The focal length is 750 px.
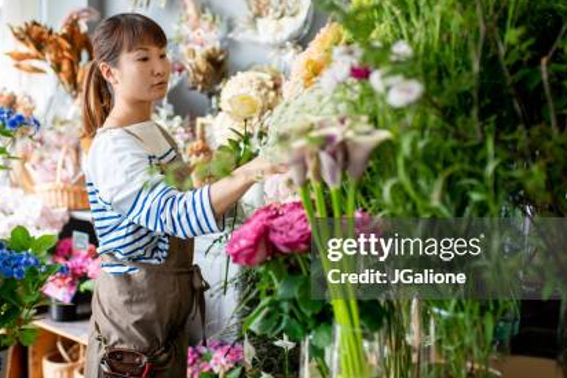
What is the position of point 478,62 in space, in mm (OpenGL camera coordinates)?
(206, 135, -805)

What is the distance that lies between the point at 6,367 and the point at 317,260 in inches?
44.2

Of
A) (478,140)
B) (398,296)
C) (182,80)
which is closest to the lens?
(478,140)

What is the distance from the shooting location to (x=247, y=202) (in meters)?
2.33

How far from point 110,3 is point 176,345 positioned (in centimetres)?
227

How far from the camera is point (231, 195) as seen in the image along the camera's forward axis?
1.21 m

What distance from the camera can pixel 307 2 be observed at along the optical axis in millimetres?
2961

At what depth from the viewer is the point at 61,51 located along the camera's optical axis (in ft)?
10.0

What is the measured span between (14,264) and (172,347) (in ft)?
1.46

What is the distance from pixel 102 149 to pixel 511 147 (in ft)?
3.30

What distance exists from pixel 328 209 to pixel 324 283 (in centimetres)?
13

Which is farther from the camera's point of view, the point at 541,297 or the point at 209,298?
the point at 209,298

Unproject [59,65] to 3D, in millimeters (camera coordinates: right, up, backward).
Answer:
(-938, 519, -3075)

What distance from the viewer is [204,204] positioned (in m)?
1.25

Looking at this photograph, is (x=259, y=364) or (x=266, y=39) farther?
(x=266, y=39)

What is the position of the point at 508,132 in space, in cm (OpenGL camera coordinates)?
(26, 7, -88)

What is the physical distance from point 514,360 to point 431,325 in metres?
0.11

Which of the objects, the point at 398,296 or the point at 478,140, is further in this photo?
the point at 398,296

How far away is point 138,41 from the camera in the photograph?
1.72 meters

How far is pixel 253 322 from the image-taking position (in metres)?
0.95

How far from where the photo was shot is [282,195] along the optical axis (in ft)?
3.70

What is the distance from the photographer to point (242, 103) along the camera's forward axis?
2172 mm

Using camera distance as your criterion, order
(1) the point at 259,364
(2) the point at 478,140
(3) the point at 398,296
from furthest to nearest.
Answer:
(1) the point at 259,364 → (3) the point at 398,296 → (2) the point at 478,140
